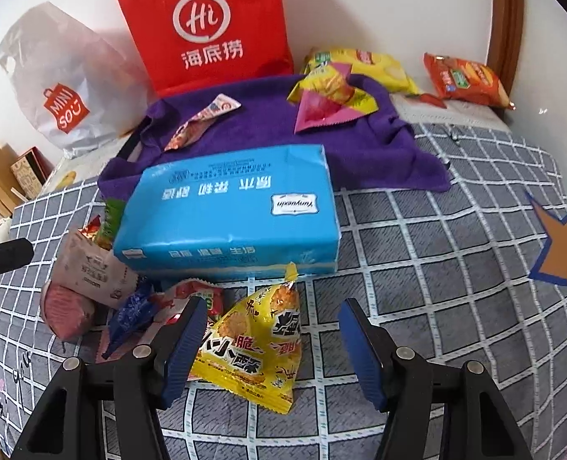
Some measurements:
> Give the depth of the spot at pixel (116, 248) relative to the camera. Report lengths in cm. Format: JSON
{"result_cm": 15.1}
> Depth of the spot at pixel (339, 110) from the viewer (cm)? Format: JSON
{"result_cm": 27.1}
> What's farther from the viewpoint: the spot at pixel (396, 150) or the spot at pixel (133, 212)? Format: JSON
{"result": "spot at pixel (396, 150)"}
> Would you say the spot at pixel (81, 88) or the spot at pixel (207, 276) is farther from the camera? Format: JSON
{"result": "spot at pixel (81, 88)"}
